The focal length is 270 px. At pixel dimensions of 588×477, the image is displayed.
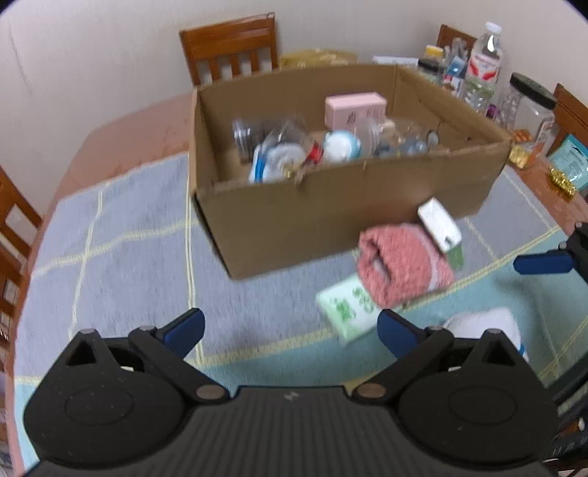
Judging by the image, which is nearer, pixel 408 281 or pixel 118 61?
pixel 408 281

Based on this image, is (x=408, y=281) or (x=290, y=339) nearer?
(x=408, y=281)

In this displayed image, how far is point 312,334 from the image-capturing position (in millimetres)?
206

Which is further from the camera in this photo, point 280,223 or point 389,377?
point 280,223

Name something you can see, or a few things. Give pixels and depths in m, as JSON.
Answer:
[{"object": "blue checked tablecloth", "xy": [121, 235], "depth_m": 0.281}, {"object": "pink carton", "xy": [355, 106], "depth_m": 0.313}]

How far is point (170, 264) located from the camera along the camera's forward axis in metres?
0.254

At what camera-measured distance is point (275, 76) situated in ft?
0.967

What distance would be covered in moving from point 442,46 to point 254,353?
1.564 meters

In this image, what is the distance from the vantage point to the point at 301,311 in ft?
0.717

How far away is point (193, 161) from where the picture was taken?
0.564 feet

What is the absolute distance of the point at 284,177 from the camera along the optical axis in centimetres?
15.7

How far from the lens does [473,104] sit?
0.377 meters

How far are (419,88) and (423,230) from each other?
219 mm

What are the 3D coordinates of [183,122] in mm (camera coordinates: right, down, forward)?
(-206, -239, 456)

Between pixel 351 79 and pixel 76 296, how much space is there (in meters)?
0.439

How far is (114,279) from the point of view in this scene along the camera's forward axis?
243 millimetres

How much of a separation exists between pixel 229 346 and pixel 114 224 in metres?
0.223

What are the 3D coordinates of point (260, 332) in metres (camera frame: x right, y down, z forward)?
(-0.024, 0.068, 0.209)
